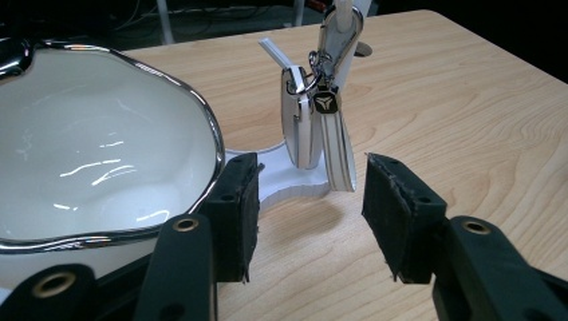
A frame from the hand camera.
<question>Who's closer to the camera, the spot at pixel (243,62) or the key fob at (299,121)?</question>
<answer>the key fob at (299,121)</answer>
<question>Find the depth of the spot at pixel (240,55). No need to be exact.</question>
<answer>approximately 38 centimetres</answer>
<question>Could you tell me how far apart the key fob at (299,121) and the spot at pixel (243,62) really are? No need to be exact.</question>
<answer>approximately 23 centimetres</answer>
